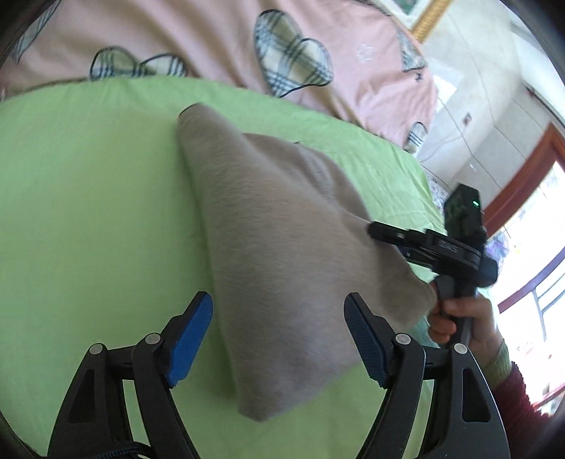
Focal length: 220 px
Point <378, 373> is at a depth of 6.2 centimetres.
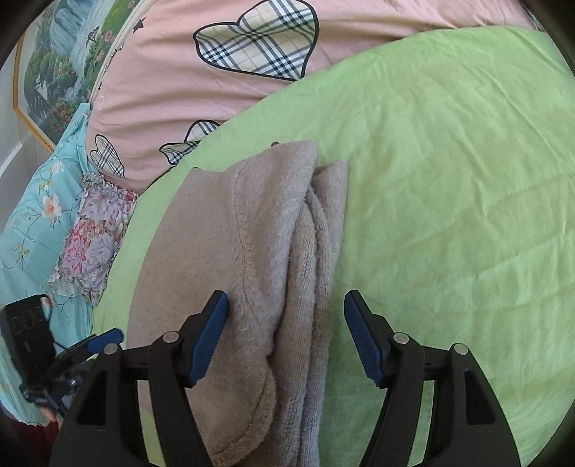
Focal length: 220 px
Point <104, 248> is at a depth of 61.8 centimetres.
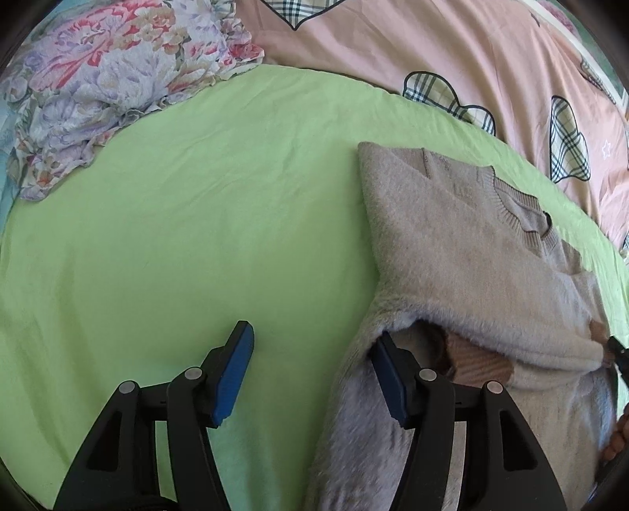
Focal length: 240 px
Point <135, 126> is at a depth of 22.8 centimetres.
